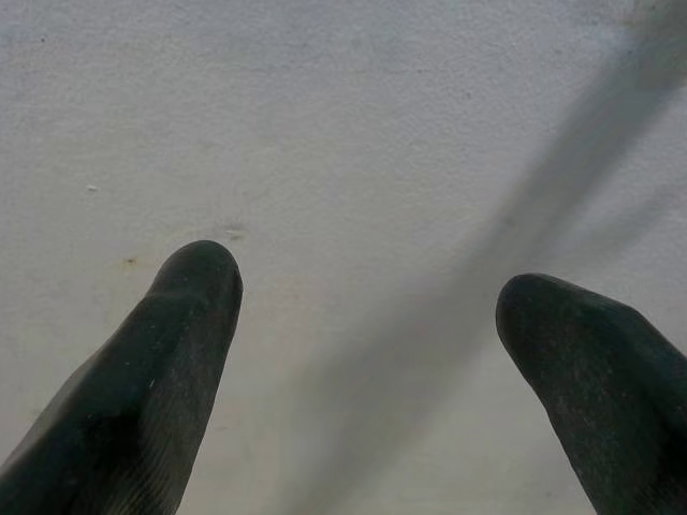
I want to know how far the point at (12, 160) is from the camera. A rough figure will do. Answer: About 236 millimeters.
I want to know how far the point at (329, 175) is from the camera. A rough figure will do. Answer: About 250 millimeters.
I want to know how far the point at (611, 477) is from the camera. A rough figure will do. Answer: About 68 millimeters.
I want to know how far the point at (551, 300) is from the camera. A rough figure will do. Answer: About 87 millimeters.
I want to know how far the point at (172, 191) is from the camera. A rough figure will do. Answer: About 253 millimeters.
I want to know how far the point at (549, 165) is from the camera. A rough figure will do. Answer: About 249 millimeters.
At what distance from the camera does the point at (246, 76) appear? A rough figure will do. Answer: About 213 millimeters.
